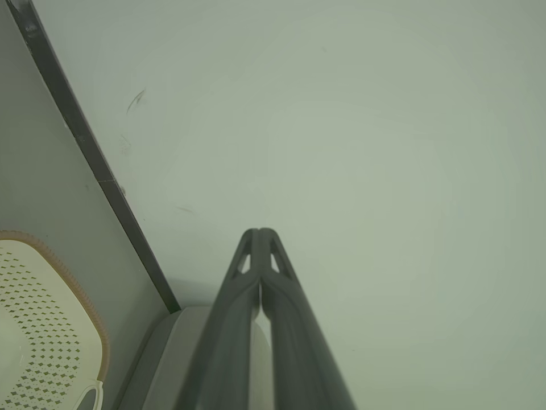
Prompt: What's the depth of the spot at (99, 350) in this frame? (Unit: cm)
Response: About 41.8 cm from the camera.

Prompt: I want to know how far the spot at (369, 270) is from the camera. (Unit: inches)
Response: It's 24.6 in away.

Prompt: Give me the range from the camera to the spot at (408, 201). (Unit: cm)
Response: It's 52.1 cm away.

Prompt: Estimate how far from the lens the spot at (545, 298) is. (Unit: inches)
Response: Looks like 23.0 in.

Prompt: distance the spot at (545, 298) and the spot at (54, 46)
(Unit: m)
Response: Just about 1.100 m.

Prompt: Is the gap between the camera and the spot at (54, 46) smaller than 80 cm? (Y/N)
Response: Y

